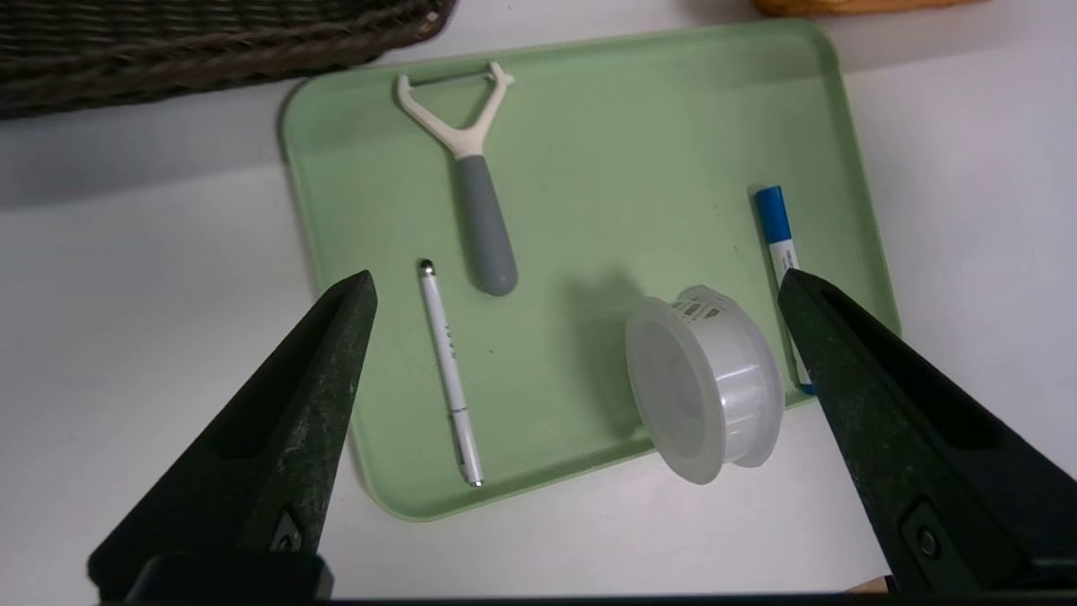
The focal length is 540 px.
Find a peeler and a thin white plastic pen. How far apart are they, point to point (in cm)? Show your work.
Peeler: at (491, 249), depth ≈ 32.6 cm
Thin white plastic pen: at (432, 293), depth ≈ 33.0 cm
Offset in the image plane ≈ 4.5 cm
Depth offset = 33.0 − 32.6 = 0.4 cm
Total distance = √(offset in the image plane² + depth offset²) = √(4.5² + 0.4²) = 4.5 cm
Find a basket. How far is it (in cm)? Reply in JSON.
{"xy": [95, 53], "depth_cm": 21.1}
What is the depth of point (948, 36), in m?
0.421
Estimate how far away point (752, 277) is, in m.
0.380
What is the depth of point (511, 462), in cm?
34.0
